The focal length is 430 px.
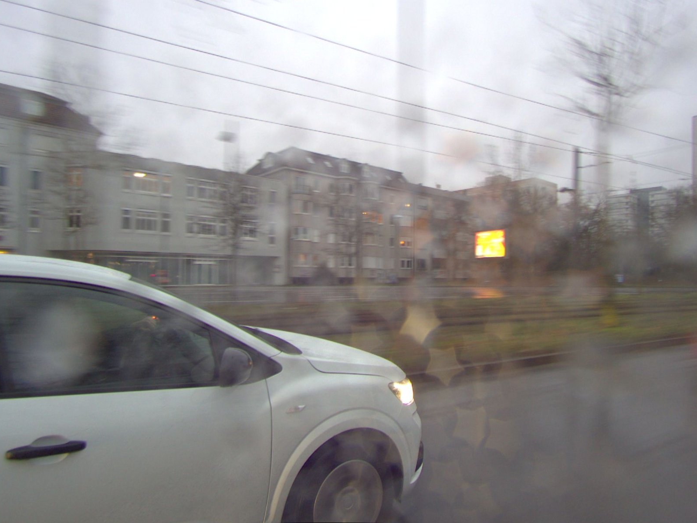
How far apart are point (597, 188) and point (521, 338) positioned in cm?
442

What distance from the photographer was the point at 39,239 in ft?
119

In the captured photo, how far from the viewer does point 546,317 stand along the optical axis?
38.6 feet

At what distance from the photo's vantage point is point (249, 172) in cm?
4421

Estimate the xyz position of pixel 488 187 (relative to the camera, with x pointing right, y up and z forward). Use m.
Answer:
(19.80, 10.11, 61.50)

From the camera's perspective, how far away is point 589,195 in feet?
32.6

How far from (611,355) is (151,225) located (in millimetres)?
40078

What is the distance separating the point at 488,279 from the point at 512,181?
80.5 ft

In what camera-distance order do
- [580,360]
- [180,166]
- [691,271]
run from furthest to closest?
1. [691,271]
2. [180,166]
3. [580,360]

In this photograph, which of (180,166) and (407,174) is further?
(180,166)

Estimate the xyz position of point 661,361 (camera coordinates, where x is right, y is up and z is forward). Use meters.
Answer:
(5.04, -1.55, 7.10)

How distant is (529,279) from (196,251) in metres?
34.4

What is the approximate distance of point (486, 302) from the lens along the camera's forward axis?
17.4 m

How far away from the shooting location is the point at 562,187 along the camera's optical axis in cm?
2566

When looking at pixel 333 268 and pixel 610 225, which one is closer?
pixel 610 225

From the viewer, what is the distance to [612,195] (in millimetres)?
9704

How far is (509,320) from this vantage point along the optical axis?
1126 cm

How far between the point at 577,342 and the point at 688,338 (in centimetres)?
344

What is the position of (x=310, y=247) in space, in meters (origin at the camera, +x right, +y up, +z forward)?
(-4.59, 1.55, 50.77)

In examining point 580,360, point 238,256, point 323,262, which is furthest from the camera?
point 323,262

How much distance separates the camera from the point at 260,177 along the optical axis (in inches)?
1755

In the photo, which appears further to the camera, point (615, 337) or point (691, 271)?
point (691, 271)

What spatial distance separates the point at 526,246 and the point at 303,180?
84.8 ft
